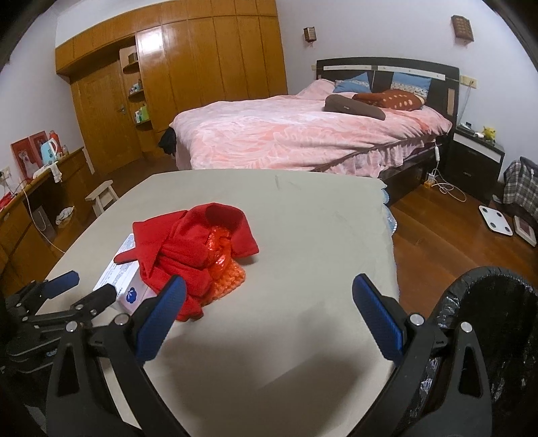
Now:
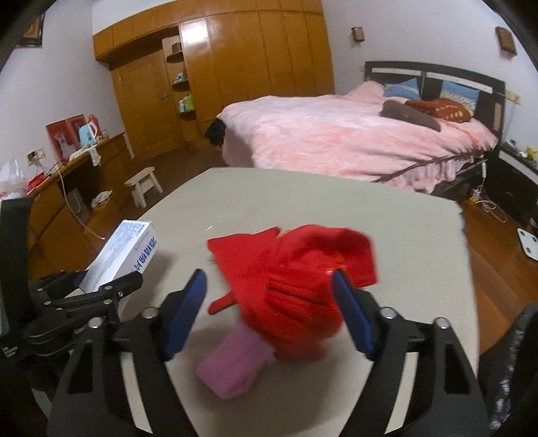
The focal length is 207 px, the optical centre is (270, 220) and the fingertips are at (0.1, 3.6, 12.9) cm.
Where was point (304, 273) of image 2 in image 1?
[185, 242]
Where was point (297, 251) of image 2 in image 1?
[183, 226]
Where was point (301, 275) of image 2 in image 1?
[182, 244]
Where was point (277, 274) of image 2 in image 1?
[168, 244]
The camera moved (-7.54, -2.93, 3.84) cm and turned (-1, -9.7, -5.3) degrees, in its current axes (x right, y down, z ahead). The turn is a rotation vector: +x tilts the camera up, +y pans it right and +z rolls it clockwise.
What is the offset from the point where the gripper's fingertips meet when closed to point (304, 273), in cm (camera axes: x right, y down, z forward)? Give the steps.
Match in image 1: (185, 242)
Lens distortion: too large to triangulate
Estimated depth ≈ 15.3 cm
Right of the camera ≈ 2.6 cm
Down from the camera ≈ 4.1 cm
From the fingertips = (right, down, depth) − fingertips = (2.6, 4.1, 15.3) − (0.1, 3.6, 12.9) = (2.5, 0.5, 2.4) cm
If I closed now, would that point be between the fingertips? no
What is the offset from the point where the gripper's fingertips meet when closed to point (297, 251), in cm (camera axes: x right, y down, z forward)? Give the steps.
Match in image 1: (183, 226)
Lens distortion: too large to triangulate
Estimated depth ≈ 17.0 cm
Right of the camera = (x − centre x) × depth / focal length = (297 − 270) × 17.0 / 207 = 2.2 cm
Down from the camera = (y − centre y) × depth / focal length = (251 − 220) × 17.0 / 207 = 2.5 cm
From the fingertips = (right, down, depth) − fingertips = (2.2, 2.5, 17.0) − (0.1, 3.6, 12.9) = (2.1, -1.1, 4.1) cm
If I closed now, would that point be between the fingertips? no
